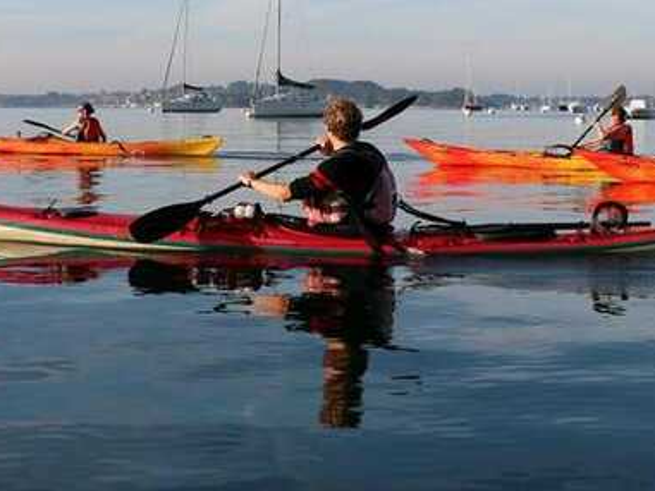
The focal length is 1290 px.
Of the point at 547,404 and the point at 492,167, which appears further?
the point at 492,167

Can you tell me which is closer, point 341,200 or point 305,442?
point 305,442

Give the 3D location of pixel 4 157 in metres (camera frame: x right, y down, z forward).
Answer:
(-10.95, -3.00, 43.22)

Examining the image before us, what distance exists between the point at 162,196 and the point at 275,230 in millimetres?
12799

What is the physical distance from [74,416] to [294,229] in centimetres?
666

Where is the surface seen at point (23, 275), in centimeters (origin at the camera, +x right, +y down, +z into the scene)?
(-320, 32, 1341)

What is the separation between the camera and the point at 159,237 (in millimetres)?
14346

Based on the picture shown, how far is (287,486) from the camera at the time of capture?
19.8 ft

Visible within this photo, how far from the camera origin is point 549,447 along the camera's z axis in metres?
6.80

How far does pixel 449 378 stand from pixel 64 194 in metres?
19.3

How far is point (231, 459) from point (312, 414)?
41.6 inches

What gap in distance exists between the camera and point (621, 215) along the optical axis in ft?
48.4

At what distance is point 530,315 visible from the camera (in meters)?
11.2

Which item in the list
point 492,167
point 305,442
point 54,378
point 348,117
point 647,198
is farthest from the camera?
point 492,167

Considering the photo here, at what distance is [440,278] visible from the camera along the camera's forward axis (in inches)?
522

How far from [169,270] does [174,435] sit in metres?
7.00

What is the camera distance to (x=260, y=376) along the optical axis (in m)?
8.55

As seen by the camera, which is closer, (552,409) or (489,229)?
(552,409)

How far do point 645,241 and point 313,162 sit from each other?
27490mm

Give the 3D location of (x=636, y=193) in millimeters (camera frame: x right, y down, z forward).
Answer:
(6687, -1137, 28115)

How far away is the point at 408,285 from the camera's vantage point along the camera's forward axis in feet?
42.1

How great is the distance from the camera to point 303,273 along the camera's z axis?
44.4 ft

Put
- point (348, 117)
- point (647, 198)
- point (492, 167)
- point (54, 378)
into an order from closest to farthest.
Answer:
1. point (54, 378)
2. point (348, 117)
3. point (647, 198)
4. point (492, 167)
